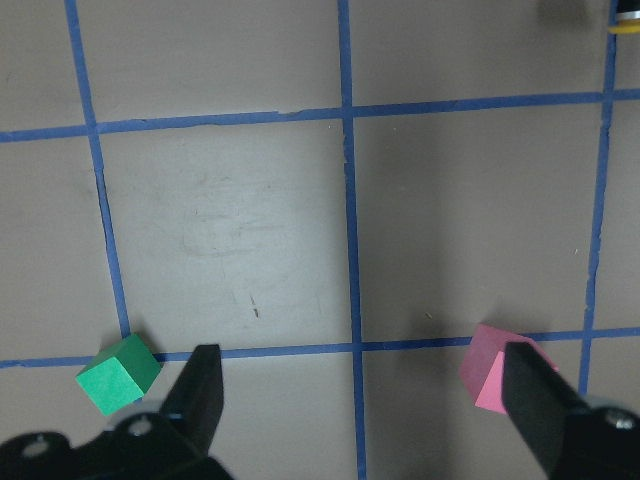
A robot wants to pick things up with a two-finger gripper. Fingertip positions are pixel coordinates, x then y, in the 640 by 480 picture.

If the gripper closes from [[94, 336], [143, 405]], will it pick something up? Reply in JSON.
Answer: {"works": true}

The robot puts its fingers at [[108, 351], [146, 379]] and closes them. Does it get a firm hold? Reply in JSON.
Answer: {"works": false, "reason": "too_narrow"}

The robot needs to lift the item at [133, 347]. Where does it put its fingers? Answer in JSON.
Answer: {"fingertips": [[100, 336], [139, 405]]}

